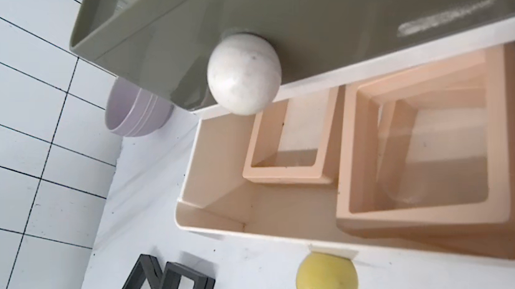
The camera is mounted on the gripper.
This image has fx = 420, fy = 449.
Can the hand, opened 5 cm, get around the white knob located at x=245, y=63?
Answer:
Yep.
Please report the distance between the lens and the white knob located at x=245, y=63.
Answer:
It's roughly 15.2 cm from the lens.
